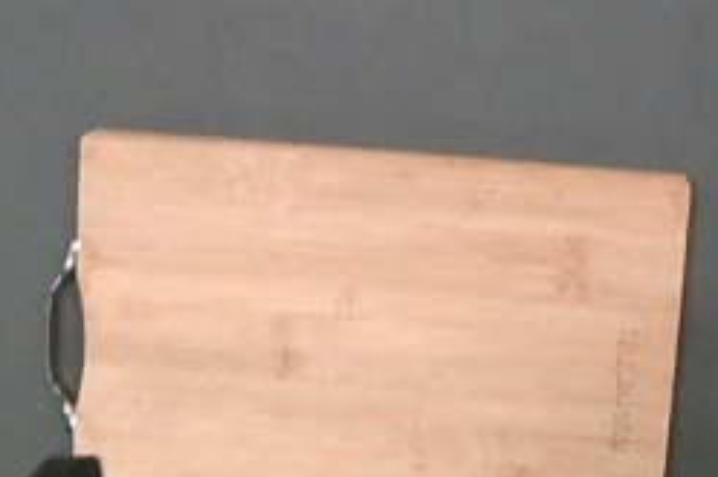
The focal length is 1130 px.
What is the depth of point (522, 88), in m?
0.61
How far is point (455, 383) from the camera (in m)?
0.62
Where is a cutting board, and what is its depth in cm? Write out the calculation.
Pixel: (369, 362)
Opposite edges: (84, 340), (672, 386)
Size in the image = sqrt((672 - 84)^2 + (386 - 340)^2) = 590 px
True size ≈ 32.7 cm
Depth = focal length * true size / size in the image = 1130 * 32.7 / 590 = 62.6 cm
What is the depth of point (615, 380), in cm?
61.1
